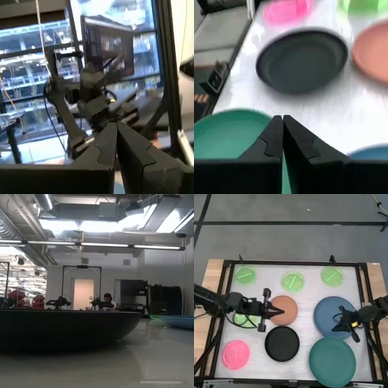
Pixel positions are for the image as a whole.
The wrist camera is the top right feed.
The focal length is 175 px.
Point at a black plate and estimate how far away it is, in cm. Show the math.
Pixel: (302, 54)
Opposite edges: (262, 80), (342, 40)
Span in pixels = √((342 − 262)² + (80 − 40)²) = 89 px
Physical span ≈ 19.5 cm
Distance = focal length × physical span / span in pixels = 175 × 19.5 / 89 = 38.3 cm
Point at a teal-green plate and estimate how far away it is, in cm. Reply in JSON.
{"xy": [219, 137], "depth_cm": 34.6}
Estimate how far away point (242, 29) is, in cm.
60.0
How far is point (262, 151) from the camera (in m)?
0.063
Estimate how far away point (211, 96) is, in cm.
43.4
